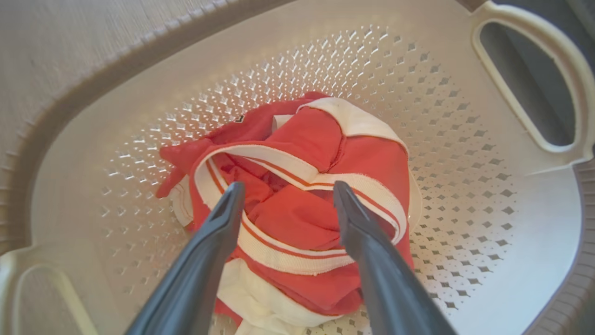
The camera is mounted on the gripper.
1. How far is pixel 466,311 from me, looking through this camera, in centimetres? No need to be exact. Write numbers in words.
Fifteen centimetres
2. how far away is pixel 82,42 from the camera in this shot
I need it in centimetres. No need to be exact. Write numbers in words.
Twenty-six centimetres
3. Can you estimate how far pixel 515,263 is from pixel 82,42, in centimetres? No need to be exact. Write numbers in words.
Forty-seven centimetres
